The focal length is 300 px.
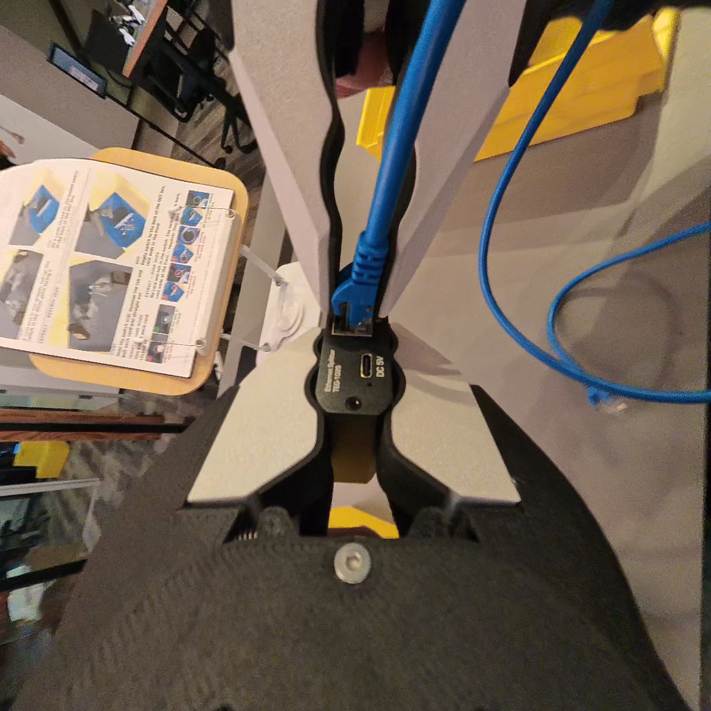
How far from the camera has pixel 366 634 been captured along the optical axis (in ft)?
0.14

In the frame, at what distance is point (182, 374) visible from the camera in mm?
409

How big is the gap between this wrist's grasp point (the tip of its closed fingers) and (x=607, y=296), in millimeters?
276

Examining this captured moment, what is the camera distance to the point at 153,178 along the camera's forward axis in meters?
0.44

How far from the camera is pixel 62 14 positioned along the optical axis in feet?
14.50

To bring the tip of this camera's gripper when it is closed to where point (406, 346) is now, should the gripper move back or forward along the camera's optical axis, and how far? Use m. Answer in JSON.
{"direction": "back", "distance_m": 0.032}

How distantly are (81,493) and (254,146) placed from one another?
4405mm

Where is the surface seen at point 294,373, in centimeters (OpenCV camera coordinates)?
(-2.0, 0.6, 9.8)

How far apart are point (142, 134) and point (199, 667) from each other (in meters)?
6.76

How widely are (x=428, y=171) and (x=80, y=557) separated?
4.54m

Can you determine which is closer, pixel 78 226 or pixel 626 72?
pixel 626 72

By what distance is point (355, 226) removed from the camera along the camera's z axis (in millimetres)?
518

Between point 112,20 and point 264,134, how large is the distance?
2.96 m

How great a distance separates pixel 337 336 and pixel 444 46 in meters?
0.07

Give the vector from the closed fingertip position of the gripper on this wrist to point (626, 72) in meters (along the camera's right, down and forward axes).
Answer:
(0.232, -0.231, 0.112)

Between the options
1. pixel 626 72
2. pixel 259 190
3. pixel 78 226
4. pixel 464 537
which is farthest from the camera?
pixel 259 190

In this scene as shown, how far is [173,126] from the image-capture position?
4.25 m

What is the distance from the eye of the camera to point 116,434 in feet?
7.49

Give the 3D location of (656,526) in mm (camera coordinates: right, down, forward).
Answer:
(235, 134, 233)

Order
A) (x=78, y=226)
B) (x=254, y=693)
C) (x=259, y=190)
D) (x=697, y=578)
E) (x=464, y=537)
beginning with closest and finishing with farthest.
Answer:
(x=254, y=693) → (x=464, y=537) → (x=697, y=578) → (x=78, y=226) → (x=259, y=190)

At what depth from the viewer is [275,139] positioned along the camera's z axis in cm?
7.1

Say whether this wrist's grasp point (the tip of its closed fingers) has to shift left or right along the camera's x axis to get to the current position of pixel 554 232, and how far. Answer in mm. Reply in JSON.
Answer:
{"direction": "right", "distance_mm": 212}

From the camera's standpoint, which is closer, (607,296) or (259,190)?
(607,296)

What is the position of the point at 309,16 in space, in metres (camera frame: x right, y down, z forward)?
(-0.010, -0.072, 0.064)

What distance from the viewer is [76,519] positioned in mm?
3557

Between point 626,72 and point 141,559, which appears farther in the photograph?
point 626,72

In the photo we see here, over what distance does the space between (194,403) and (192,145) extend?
11.049ft
